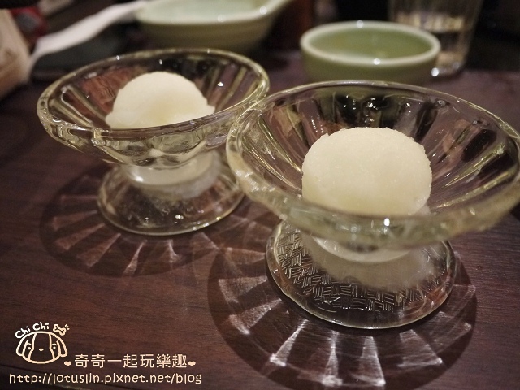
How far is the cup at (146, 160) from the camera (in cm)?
21.8
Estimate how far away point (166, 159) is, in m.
0.19
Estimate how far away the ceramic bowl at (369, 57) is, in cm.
32.4
